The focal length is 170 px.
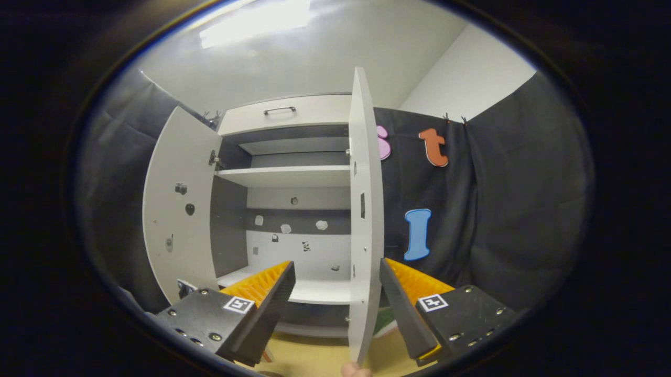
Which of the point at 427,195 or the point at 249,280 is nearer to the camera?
the point at 249,280

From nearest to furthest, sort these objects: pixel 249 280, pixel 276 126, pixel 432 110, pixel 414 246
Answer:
pixel 249 280, pixel 276 126, pixel 414 246, pixel 432 110

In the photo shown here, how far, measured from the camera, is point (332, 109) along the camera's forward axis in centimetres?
48.8

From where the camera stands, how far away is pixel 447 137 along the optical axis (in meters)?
0.793

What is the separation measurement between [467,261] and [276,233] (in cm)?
113.8

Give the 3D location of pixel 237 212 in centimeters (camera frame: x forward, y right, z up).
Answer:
(63.8, -42.9, -9.8)

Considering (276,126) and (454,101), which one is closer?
(276,126)

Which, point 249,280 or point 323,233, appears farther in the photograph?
point 323,233

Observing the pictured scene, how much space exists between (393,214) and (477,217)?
52.7cm

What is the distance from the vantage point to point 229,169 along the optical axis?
55.0 centimetres

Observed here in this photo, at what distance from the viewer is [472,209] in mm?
723

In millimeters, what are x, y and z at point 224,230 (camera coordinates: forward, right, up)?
(519, -421, -161)

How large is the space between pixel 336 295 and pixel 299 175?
0.488 m

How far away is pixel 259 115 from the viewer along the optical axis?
0.479 metres

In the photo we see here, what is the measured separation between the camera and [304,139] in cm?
59.3

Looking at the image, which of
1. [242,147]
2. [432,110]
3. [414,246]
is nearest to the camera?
[242,147]

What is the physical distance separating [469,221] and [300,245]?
0.928m

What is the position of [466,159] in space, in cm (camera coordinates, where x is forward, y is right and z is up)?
(74.1, 75.6, 21.7)

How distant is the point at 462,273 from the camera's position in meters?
0.732

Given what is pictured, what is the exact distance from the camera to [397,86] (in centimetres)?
141.2

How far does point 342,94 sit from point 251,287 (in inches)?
25.16

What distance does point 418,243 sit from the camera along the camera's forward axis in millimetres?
784

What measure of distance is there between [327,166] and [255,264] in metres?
0.672
